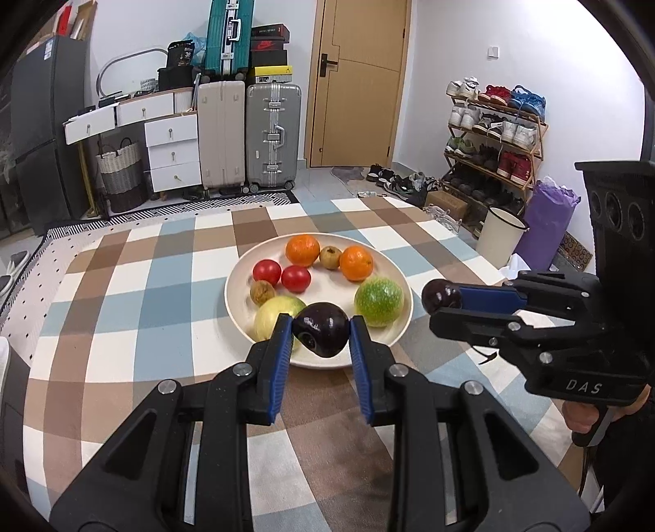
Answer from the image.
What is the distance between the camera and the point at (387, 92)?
230cm

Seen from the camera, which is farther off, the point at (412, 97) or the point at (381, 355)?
The point at (412, 97)

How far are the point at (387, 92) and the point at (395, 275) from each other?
280cm

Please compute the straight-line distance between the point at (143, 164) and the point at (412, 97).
278cm

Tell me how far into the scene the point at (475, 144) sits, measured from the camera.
149cm

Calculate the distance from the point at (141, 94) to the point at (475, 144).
250cm

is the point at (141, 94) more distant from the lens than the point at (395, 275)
Yes

